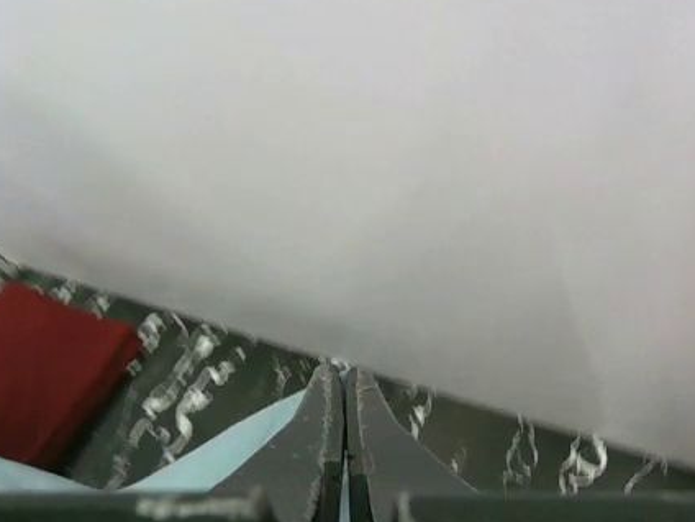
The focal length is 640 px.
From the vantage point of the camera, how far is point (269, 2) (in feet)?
0.86

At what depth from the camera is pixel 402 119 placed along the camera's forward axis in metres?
0.28

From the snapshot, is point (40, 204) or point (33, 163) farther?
point (40, 204)

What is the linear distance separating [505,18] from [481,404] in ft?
1.18

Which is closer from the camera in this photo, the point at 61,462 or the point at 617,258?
the point at 617,258

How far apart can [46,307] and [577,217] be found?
63.7 cm

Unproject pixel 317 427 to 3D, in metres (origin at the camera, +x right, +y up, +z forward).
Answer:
(-0.005, -0.027, 0.104)

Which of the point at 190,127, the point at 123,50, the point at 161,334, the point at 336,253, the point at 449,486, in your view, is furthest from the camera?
the point at 161,334

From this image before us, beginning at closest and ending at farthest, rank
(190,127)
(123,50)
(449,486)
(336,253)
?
1. (449,486)
2. (123,50)
3. (190,127)
4. (336,253)

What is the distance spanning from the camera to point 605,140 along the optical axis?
241 millimetres

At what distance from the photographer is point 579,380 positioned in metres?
0.41

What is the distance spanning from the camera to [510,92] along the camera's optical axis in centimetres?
24.4

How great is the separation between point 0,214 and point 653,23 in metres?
0.66

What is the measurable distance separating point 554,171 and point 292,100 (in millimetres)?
124

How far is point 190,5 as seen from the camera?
28.3 centimetres

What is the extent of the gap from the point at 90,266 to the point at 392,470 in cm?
67.5

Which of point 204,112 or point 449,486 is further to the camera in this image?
point 204,112

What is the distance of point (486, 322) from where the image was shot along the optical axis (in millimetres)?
400

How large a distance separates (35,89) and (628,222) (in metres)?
0.36

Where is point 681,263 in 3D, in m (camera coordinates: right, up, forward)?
(0.145, -0.001, 0.277)

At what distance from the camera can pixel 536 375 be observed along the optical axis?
1.402ft

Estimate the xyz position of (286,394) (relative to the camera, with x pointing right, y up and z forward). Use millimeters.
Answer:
(-56, -122, 582)

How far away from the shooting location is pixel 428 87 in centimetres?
26.0
